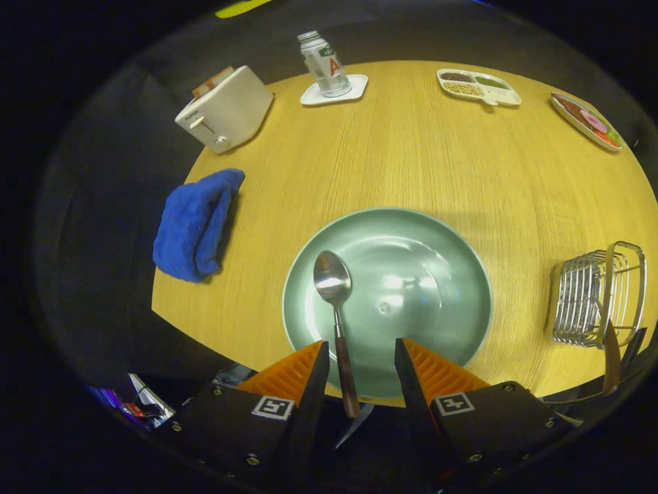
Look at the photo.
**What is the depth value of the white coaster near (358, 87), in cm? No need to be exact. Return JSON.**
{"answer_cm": 34}

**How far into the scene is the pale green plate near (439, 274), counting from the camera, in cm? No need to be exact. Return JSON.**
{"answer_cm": 19}

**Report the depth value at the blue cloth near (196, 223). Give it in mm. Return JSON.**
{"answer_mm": 264}

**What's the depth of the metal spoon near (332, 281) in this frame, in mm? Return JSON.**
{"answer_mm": 215}

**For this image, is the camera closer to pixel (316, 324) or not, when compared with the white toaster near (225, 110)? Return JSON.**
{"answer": true}

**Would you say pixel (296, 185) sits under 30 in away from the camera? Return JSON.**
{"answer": true}

